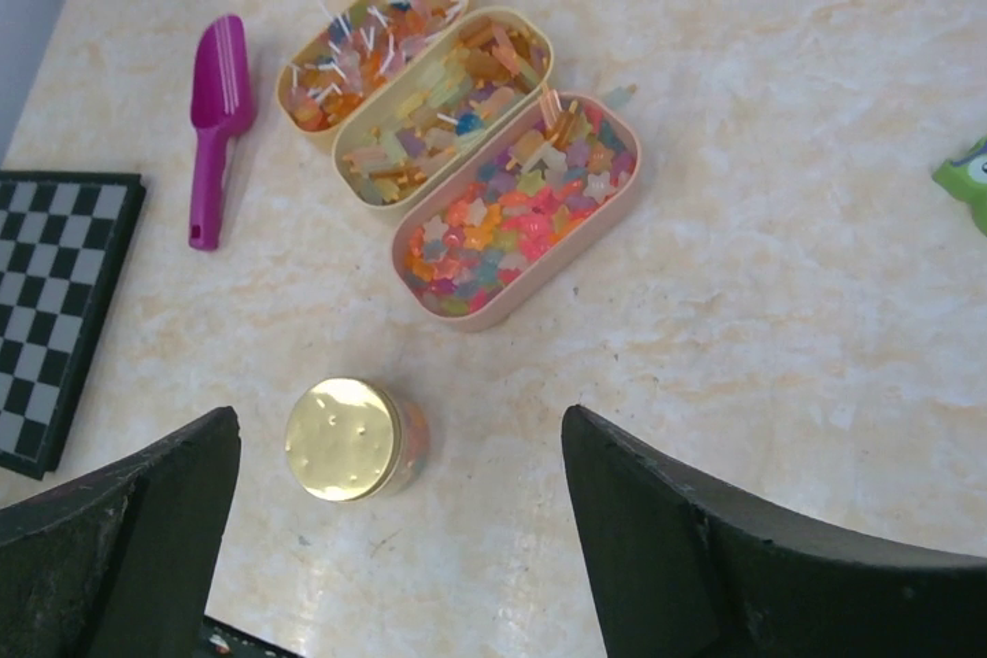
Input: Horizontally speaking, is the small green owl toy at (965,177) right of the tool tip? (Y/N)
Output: Y
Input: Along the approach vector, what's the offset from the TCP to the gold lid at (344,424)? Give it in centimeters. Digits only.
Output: 12.8
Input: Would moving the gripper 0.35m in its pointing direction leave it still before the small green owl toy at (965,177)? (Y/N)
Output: N
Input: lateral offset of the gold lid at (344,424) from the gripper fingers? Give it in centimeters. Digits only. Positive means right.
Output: -4.3
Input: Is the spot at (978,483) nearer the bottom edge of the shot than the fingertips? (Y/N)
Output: Y
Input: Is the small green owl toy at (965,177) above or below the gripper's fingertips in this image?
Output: above
